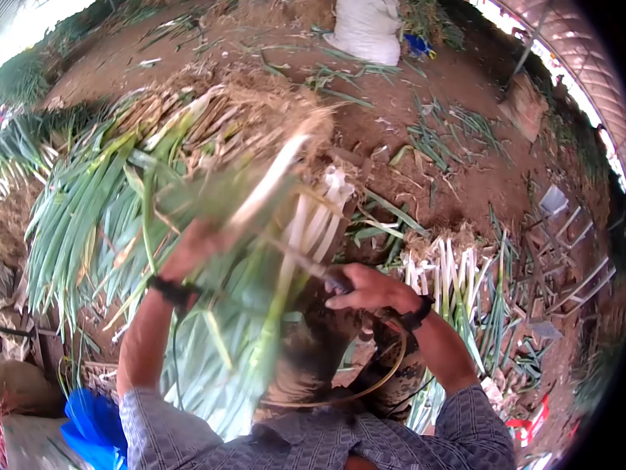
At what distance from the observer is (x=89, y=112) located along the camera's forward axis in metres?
1.06

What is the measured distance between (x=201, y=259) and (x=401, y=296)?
0.32 m

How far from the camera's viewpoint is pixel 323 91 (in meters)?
1.21

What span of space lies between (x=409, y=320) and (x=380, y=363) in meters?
0.16

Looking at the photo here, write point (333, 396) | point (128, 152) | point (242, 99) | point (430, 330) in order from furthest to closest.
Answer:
point (242, 99) > point (128, 152) > point (333, 396) > point (430, 330)

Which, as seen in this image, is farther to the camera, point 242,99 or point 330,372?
point 242,99

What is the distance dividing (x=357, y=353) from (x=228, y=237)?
0.71 m

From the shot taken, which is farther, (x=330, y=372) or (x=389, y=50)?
(x=389, y=50)

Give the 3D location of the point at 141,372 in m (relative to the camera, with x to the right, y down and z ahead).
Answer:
(-0.241, 0.209, 0.243)

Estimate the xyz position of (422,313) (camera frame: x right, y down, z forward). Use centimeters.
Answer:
(18.0, 12.5, 34.6)

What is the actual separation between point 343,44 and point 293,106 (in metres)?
1.15

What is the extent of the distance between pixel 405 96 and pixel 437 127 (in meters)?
0.29

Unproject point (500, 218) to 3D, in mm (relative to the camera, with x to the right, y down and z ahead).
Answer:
(1144, -81, 1118)

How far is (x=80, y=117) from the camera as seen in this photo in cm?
98.6

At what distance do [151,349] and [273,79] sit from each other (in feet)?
2.71

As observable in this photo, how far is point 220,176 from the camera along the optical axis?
1.900ft

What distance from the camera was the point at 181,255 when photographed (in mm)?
335

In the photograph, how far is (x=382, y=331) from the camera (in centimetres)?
49.5

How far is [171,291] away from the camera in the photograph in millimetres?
331

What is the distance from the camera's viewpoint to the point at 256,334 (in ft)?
1.60

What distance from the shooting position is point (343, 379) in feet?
2.67

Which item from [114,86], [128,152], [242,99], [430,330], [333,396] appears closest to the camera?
[430,330]
